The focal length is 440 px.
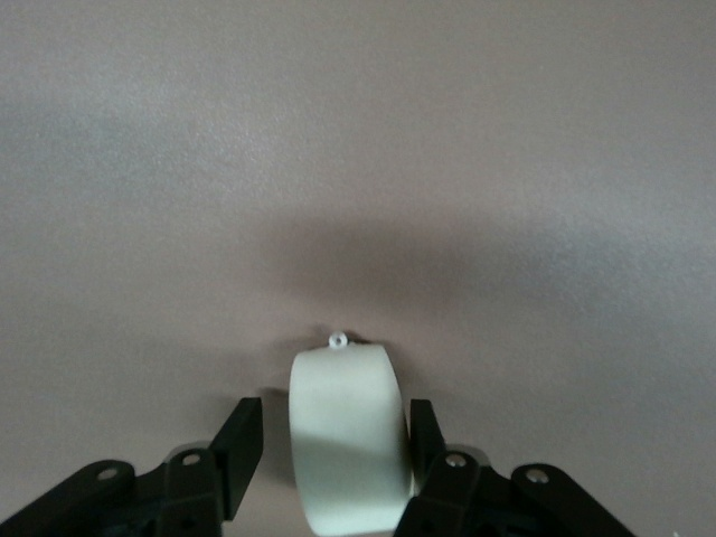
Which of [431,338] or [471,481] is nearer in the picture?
[471,481]

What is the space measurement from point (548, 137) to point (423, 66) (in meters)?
0.049

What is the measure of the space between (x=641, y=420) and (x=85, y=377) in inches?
8.32

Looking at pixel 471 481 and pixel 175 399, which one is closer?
pixel 471 481

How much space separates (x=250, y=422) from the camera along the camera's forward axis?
0.143 m

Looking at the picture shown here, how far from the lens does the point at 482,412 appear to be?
0.541 feet

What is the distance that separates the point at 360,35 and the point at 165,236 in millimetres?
94

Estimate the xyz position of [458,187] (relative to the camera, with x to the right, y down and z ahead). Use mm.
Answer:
(34, -30, 150)

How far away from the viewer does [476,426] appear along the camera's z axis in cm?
16.6

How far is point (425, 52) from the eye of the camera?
0.143 metres

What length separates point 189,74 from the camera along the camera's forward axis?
14.1 centimetres

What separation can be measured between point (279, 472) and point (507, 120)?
0.504ft

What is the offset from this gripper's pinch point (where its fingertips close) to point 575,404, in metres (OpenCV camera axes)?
(0.093, -0.012, 0.002)

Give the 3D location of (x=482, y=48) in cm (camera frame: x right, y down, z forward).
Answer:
(4.0, -7.5, 14.3)

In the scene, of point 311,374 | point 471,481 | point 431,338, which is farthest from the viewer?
point 431,338

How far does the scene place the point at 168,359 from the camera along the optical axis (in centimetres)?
15.7

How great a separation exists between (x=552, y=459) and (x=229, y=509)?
0.122m

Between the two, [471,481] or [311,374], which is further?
[311,374]

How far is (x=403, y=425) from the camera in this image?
0.136m

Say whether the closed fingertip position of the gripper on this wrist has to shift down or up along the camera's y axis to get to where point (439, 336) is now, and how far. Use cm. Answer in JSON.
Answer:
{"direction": "up", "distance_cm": 3.9}

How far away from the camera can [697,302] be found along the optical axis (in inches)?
6.33

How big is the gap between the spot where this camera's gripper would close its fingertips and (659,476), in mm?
132

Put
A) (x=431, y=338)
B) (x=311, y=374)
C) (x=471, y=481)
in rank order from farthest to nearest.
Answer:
1. (x=431, y=338)
2. (x=311, y=374)
3. (x=471, y=481)

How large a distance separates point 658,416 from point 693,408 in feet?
0.046

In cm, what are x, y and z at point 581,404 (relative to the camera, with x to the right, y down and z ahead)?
(8.5, 5.1, 16.6)

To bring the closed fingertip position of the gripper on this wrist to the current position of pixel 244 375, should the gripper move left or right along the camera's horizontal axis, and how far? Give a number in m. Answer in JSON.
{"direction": "left", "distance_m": 0.033}

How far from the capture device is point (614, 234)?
0.155 meters
